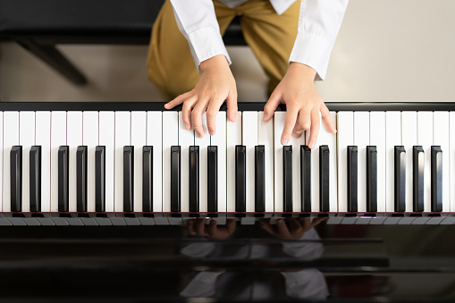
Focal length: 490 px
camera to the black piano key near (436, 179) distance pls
Approximately 28.2 in.
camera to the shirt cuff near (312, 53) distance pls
Approximately 30.7 in.
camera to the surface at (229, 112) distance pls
Approximately 28.3 in.
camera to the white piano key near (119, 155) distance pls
Approximately 28.3 in.
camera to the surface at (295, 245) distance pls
Approximately 22.8 in.
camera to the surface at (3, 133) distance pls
Approximately 28.4 in.
